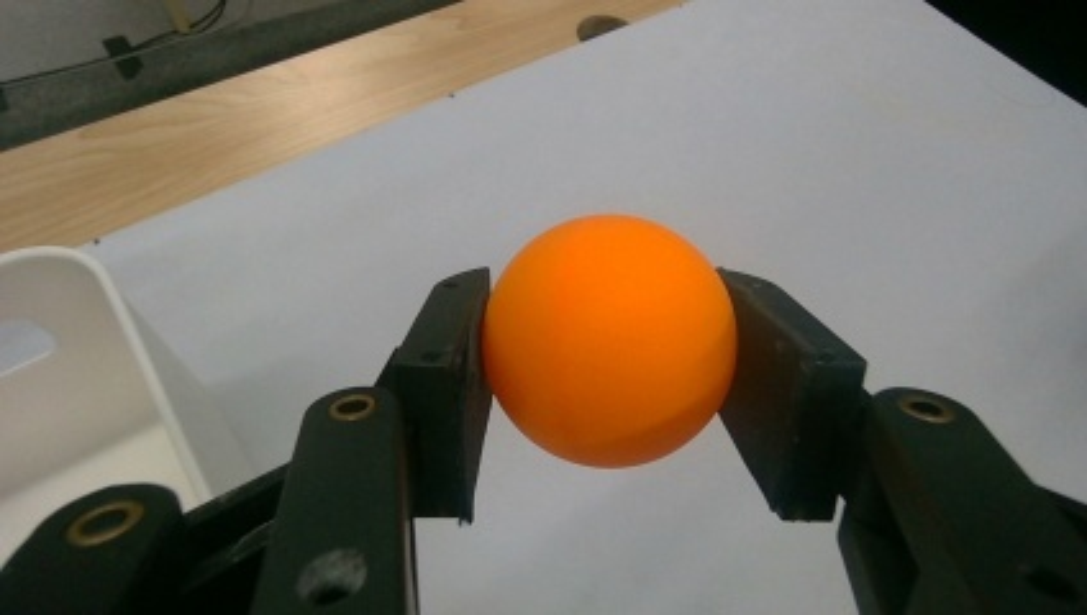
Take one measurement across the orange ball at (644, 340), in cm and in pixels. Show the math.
Real size ≈ 4.0 cm
Edge pixels: (483, 340), (734, 340)
Size in the image = 734 - 483 = 251 px
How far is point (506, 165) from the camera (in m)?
0.320
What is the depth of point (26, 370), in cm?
18.0
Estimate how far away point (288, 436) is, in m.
0.236
